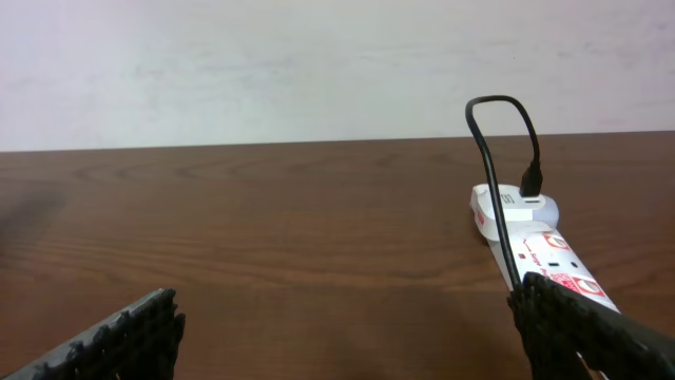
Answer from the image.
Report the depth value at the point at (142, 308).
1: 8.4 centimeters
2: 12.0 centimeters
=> 1
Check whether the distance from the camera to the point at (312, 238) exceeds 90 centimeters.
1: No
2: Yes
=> 1
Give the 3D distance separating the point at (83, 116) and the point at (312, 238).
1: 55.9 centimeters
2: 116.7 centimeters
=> 1
